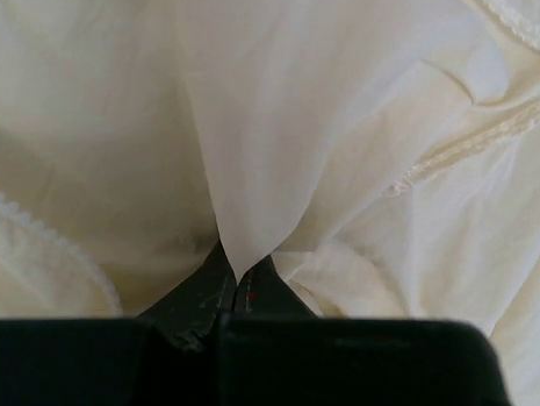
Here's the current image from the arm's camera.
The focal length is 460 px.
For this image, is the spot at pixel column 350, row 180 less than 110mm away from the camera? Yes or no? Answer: no
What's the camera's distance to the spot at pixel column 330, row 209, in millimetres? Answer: 152
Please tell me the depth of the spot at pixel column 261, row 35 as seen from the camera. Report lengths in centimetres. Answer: 13.3
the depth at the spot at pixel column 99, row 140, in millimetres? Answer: 128
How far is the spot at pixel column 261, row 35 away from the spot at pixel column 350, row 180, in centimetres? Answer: 5.4
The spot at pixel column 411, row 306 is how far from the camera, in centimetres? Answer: 16.9
